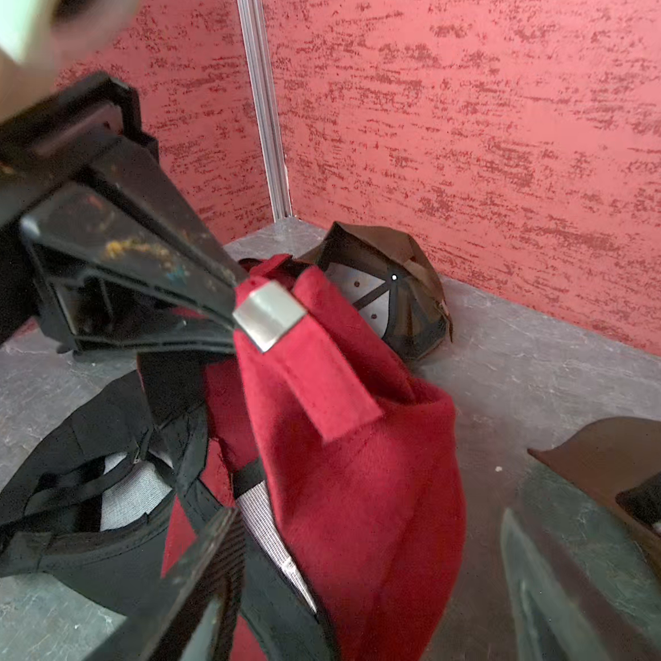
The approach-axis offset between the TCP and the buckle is 4.7cm.
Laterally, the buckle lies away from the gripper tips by 3.8cm left.
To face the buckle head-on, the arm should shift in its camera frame up.
